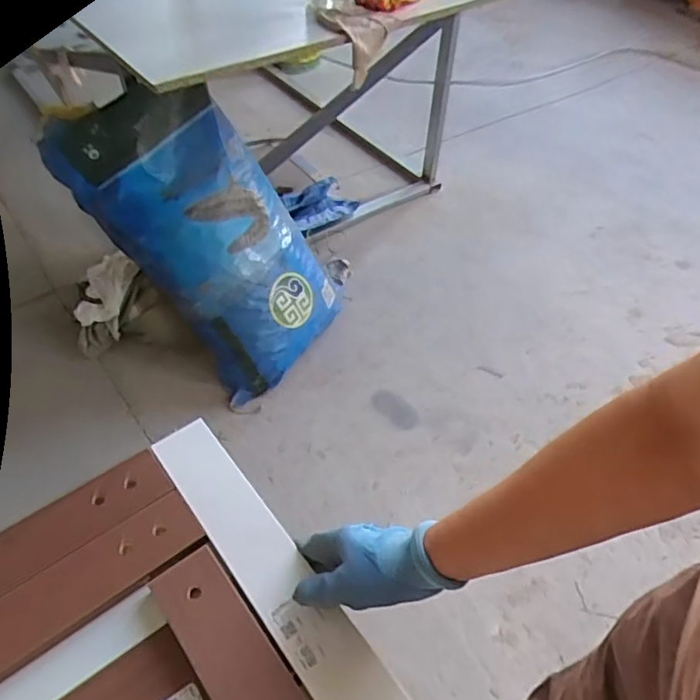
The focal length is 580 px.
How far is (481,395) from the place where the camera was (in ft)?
5.50

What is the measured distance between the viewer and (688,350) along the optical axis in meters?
1.80

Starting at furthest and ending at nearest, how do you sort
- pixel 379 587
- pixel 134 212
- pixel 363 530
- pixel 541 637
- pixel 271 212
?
pixel 271 212 → pixel 134 212 → pixel 541 637 → pixel 363 530 → pixel 379 587

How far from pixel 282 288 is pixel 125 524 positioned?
107.5 cm

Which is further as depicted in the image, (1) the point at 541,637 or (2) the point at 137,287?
(2) the point at 137,287

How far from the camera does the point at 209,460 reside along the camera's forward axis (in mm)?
597

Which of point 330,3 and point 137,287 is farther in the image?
point 137,287

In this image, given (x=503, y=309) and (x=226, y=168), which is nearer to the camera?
(x=226, y=168)

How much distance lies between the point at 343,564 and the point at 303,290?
120.9cm

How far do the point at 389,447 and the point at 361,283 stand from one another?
0.62 metres

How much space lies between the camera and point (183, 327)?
167.9cm

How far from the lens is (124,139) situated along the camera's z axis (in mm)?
1325

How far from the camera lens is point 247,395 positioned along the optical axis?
1.62 metres

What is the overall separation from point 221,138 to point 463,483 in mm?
1070

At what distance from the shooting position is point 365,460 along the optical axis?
1542 millimetres

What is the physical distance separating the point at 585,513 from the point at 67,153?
4.352 feet

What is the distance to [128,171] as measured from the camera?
1.34 m

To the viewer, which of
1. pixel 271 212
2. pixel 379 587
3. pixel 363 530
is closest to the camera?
pixel 379 587

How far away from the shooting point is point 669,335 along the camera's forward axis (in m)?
1.84

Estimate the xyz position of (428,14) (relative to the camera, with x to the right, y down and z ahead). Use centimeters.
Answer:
(20.1, -85.8, 148.5)

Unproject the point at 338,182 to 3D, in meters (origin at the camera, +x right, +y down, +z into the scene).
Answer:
(-0.046, -0.639, 2.220)

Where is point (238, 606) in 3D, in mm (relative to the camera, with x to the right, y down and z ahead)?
(-97, 223, 506)

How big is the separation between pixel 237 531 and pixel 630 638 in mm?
381
